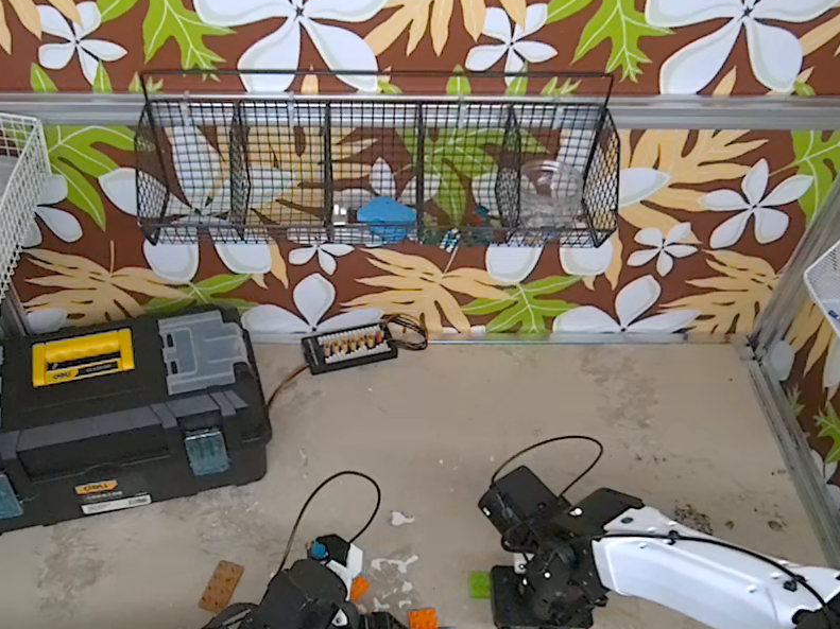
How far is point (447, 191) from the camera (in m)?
1.014
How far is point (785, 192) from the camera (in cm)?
106.4
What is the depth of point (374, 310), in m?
1.239
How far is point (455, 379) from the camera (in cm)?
119.0
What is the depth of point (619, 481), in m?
1.070
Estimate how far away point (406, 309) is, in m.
1.230
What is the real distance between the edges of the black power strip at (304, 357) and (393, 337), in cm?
14.3
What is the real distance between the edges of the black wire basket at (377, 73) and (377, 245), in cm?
21.2
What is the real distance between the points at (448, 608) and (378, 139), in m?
0.586
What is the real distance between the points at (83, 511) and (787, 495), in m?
0.937
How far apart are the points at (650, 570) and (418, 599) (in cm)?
40.5
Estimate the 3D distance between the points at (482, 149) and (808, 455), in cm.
67.6
